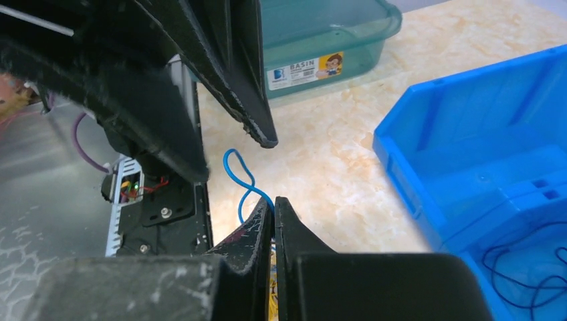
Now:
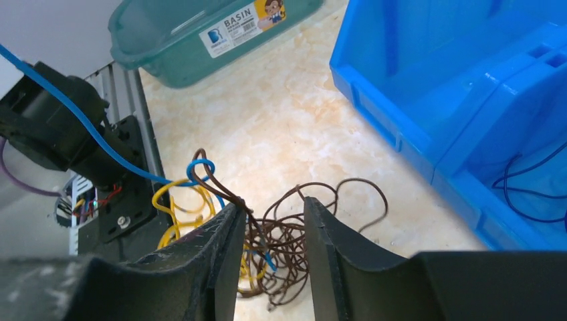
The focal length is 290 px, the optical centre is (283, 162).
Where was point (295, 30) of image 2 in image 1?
[344, 84]
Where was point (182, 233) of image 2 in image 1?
[217, 235]
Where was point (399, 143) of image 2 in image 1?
[418, 214]
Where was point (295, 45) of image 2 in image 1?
[342, 98]
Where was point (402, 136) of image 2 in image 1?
[422, 209]
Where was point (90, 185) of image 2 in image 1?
[136, 170]
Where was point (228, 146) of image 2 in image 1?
[268, 171]
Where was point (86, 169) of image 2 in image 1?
[145, 159]
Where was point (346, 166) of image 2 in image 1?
[367, 217]
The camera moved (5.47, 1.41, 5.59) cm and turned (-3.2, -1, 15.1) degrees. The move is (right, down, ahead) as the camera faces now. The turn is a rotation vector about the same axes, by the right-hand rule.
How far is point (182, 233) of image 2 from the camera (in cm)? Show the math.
Match in image 1: (217, 235)
Lens distortion: small
Without the rotation = (217, 235) rotated by (3.2, 1, -15.1) degrees = (242, 232)
Parallax in x = 242 - 182 = 60 px
Pixels from centre = 242 - 283 = -41 px
Depth = (focal length * move right - pixels from centre * move ahead) / parallax = (290 * 5.47 - (-41) * 5.59) / 60 = (1586.3 - (-229.19)) / 60 = 1815.49 / 60 = 30.3 cm
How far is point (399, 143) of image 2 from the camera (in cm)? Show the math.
Match in image 1: (418, 214)
Lens distortion: small
Without the rotation = (418, 214) rotated by (3.2, 1, -15.1) degrees = (430, 160)
Parallax in x = 430 - 399 = 31 px
Pixels from centre = 430 - 283 = 147 px
Depth = (focal length * move right - pixels from centre * move ahead) / parallax = (290 * 5.47 - 147 * 5.59) / 31 = (1586.3 - 821.73) / 31 = 764.57 / 31 = 24.7 cm
